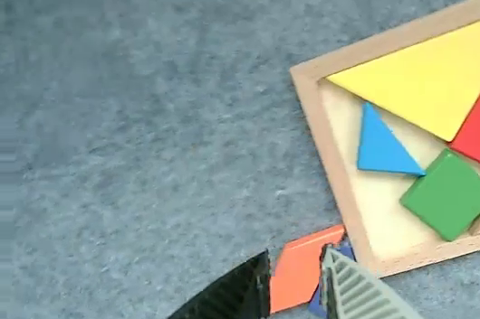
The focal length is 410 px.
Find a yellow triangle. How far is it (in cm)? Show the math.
Pixel: (429, 82)
Endpoints: (427, 40), (459, 127)
Size in pixels = √((459 - 427)² + (127 - 40)²) = 93 px
Actual size ≈ 4.4 cm
Depth = focal length · actual size / size in pixels = 410 · 4.4 / 93 = 19.4 cm
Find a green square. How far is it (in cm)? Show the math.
Pixel: (451, 194)
Endpoints: (425, 222), (473, 169)
Size in pixels = √((473 - 425)² + (222 - 169)²) = 72 px
Actual size ≈ 3.6 cm
Depth = focal length · actual size / size in pixels = 410 · 3.6 / 72 = 20.5 cm
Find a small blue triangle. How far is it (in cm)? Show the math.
Pixel: (381, 152)
Endpoints: (358, 168), (396, 137)
Size in pixels = √((396 - 358)² + (168 - 137)²) = 49 px
Actual size ≈ 2.4 cm
Depth = focal length · actual size / size in pixels = 410 · 2.4 / 49 = 20.1 cm
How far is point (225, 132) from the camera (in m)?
0.214
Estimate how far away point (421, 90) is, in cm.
19.4
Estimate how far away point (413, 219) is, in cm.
22.2
